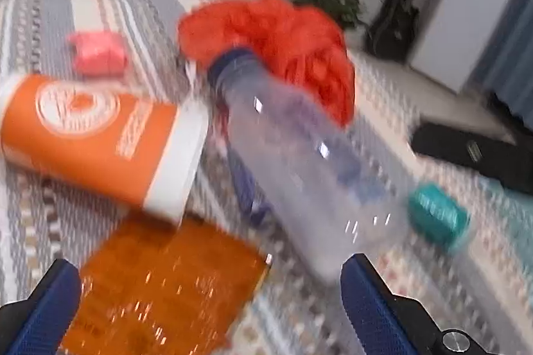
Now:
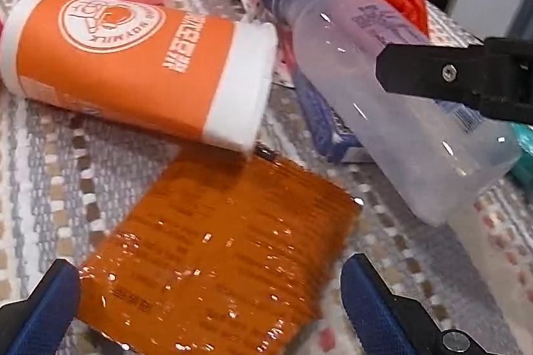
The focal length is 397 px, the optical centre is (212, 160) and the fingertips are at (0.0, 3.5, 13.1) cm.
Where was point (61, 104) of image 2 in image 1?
[35, 169]
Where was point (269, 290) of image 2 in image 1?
[190, 324]
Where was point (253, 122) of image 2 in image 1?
[183, 198]
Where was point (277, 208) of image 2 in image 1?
[201, 262]
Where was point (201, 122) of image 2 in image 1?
[142, 196]
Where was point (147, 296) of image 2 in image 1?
[98, 324]
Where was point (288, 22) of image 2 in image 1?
[226, 104]
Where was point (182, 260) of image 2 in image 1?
[125, 300]
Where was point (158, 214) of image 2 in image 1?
[109, 263]
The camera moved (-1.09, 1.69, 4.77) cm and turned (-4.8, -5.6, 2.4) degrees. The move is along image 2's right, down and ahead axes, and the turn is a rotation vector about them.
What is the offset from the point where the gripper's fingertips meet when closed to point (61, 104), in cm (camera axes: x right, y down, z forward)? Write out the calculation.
In image 1: (35, 169)
Lens distortion: too large to triangulate
Depth ≈ 16.9 cm
Right of the camera ≈ -6.8 cm
Down from the camera ≈ -2.5 cm
From the fingertips = (right, down, depth) − fingertips = (-6.8, -2.5, 16.9) − (0.0, 3.5, 13.1) = (-6.8, -6.0, 3.8) cm
If I closed now, would that point be between the fingertips? no
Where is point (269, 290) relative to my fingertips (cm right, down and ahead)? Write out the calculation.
In image 1: (190, 324)
Lens distortion: too large to triangulate
Depth ≈ 13.0 cm
Right of the camera ≈ 1.9 cm
Down from the camera ≈ 4.5 cm
From the fingertips = (right, down, depth) − fingertips = (1.9, 4.5, 13.0) − (0.0, 3.5, 13.1) = (1.9, 1.0, -0.1) cm
If I closed now, would that point be between the fingertips? yes
